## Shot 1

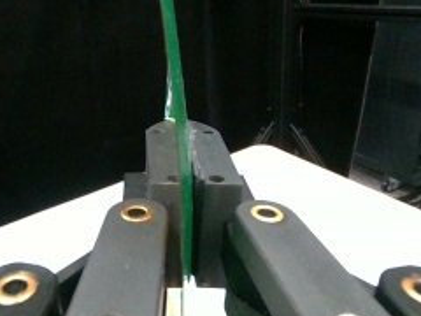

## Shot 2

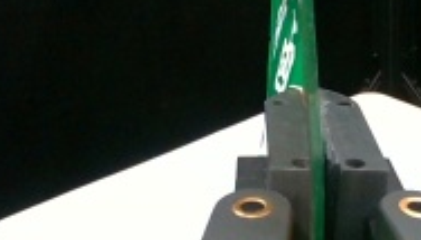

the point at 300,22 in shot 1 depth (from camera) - 1.4 m
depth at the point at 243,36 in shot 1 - 1.4 m
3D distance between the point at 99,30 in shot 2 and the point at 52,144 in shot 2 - 0.3 m
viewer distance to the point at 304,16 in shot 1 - 1.3 m
